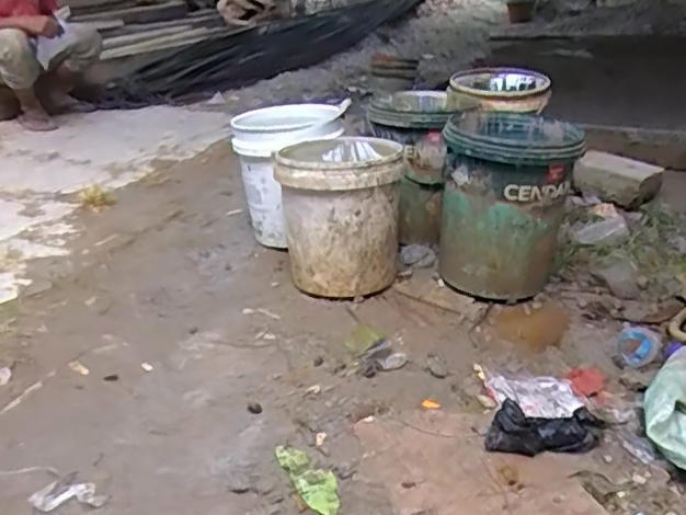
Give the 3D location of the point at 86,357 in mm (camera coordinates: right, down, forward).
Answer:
(-548, 214, 1385)

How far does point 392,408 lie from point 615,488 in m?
0.39

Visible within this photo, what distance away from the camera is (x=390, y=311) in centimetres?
152.7

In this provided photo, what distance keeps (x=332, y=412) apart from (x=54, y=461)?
0.48 metres

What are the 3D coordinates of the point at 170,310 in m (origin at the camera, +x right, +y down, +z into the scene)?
(-0.415, 0.128, 1.560)

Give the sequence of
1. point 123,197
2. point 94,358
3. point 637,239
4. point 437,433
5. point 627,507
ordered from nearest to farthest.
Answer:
point 627,507 < point 437,433 < point 94,358 < point 637,239 < point 123,197

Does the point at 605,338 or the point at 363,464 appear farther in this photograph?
the point at 605,338

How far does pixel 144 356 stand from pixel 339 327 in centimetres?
43.0

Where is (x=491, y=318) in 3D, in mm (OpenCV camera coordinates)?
(346, 142, 1511)

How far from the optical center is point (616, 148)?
2.52m

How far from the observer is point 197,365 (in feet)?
4.44

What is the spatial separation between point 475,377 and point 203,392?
0.53 metres

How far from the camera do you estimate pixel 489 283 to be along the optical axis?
5.071 ft

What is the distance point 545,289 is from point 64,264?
4.175ft

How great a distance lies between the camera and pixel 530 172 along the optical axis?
4.530ft

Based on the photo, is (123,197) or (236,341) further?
(123,197)

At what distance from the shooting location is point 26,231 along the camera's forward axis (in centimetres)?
198.0

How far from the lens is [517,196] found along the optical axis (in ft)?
4.66

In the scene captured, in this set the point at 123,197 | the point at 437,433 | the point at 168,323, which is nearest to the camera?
the point at 437,433

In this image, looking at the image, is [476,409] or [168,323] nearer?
[476,409]

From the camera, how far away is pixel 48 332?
1.46 meters

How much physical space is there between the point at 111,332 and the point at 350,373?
0.57 m

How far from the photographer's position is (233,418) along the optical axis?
1165mm
